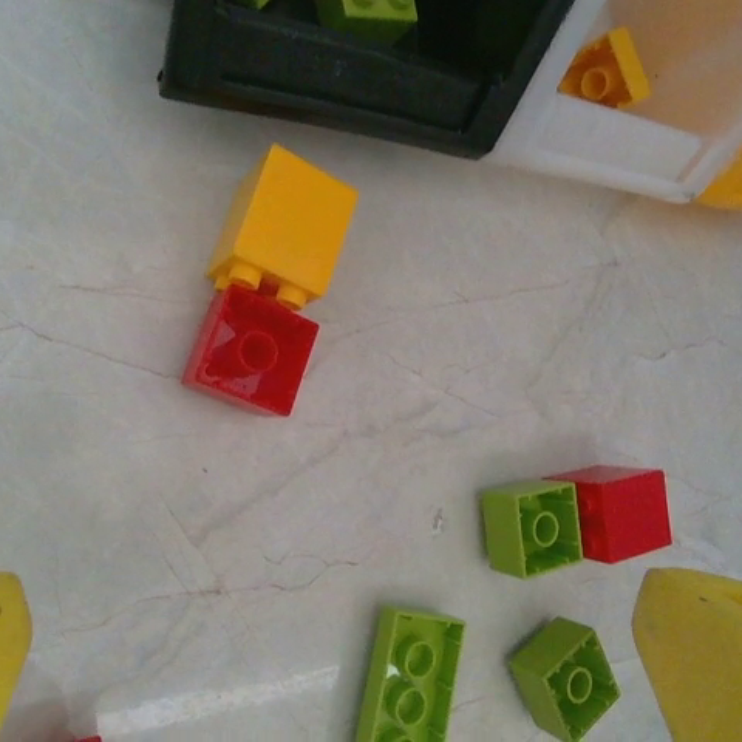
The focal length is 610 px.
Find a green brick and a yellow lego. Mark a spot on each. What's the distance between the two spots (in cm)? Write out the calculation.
Green brick: at (561, 673), depth ~ 23.4 cm
Yellow lego: at (288, 223), depth ~ 18.3 cm
Gap across the image ~ 19.2 cm
Depth gap = 23.4 - 18.3 = 5.1 cm
Distance = sqrt(gap across the image**2 + depth gap**2) = sqrt(19.2**2 + 5.1**2) = 19.9 cm
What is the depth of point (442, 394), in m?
0.242
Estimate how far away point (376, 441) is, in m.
0.227
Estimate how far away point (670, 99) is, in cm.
26.0
